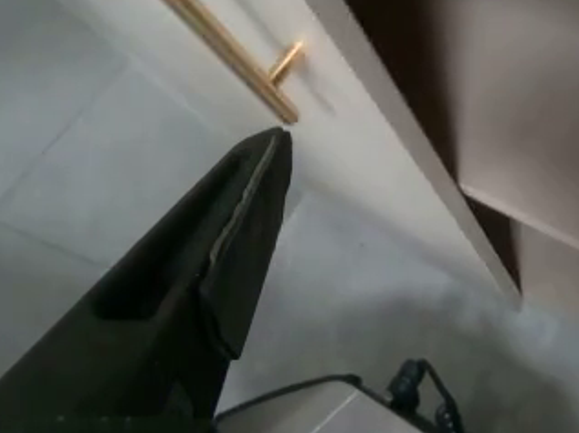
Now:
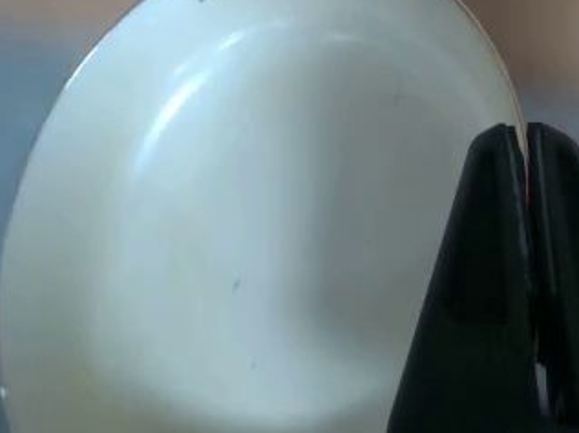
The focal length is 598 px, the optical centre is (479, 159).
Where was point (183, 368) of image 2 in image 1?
out of view
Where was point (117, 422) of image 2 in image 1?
out of view
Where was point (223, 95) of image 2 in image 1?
out of view
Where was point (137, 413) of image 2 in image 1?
out of view
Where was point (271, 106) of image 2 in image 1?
out of view
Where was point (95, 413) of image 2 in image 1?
out of view
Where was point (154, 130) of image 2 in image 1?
out of view
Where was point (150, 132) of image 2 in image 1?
out of view
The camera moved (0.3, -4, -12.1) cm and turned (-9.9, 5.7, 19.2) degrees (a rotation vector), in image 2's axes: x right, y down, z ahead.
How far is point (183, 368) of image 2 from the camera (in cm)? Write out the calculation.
In image 1: out of view, so can't triangulate
Depth ≈ 16.8 cm
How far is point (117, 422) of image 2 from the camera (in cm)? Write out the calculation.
In image 1: out of view, so can't triangulate
Depth ≈ 15.9 cm
